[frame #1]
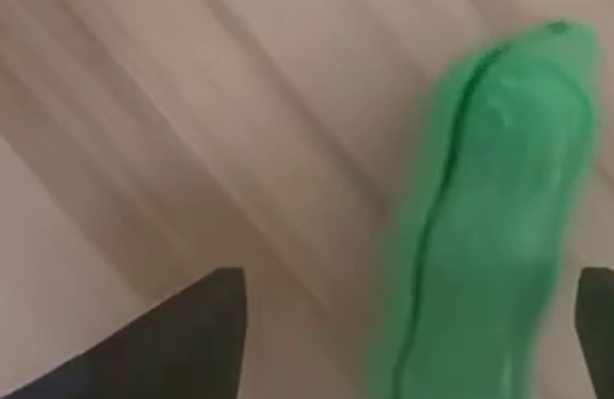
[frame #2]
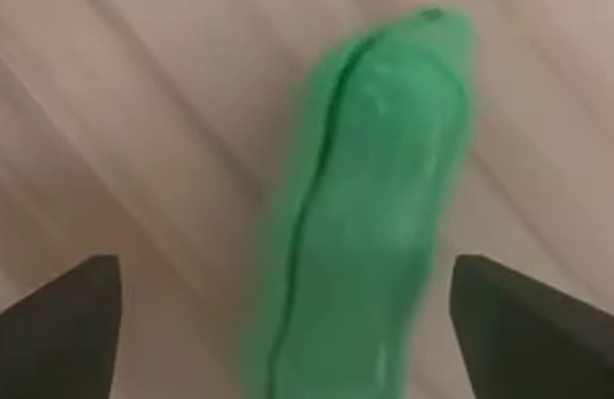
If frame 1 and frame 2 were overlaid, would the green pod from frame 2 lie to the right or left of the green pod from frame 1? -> Left
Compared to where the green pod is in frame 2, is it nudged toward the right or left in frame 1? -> Right
